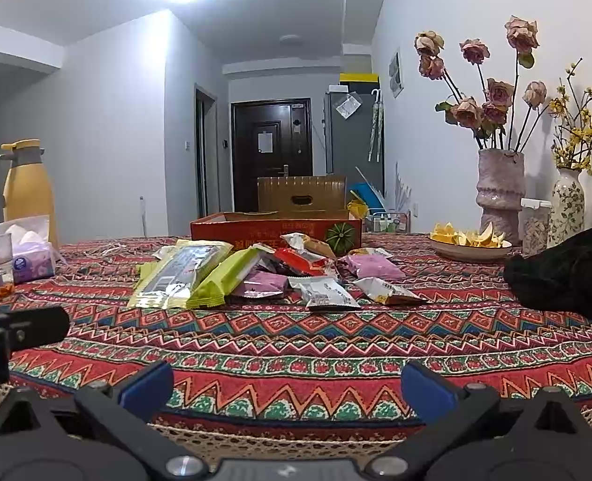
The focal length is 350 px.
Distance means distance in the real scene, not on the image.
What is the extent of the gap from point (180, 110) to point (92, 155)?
0.961 metres

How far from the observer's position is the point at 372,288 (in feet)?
1.296

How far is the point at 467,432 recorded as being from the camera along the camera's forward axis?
2.44 inches

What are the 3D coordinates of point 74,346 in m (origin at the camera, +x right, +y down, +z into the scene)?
(-0.214, 0.096, 0.276)

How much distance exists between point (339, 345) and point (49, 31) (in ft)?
12.841

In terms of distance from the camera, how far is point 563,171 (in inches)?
18.52

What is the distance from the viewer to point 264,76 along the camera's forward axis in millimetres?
4657

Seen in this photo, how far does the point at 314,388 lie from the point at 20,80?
458.6 cm

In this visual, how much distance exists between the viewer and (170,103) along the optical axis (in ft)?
9.557

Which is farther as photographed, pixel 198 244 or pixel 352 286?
pixel 198 244

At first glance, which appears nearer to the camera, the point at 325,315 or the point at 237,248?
the point at 325,315

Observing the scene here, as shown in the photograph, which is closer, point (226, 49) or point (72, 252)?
point (72, 252)

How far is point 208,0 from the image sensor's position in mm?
2629

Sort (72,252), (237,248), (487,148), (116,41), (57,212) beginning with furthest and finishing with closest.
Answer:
(57,212)
(116,41)
(72,252)
(487,148)
(237,248)

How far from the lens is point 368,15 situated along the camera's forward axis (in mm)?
2756

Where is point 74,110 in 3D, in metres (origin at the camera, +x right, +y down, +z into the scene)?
(-2.185, -1.373, 2.823)

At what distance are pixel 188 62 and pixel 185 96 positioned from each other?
1.440 ft

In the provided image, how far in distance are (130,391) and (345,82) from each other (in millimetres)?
3540

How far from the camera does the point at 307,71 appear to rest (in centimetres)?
457.6

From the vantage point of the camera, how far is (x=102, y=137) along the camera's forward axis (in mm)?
2849

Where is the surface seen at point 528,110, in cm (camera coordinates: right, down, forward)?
(57.6, -34.4, 68.9)

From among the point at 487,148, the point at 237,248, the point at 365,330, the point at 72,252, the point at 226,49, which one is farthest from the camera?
the point at 226,49

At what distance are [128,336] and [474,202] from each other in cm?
122.0
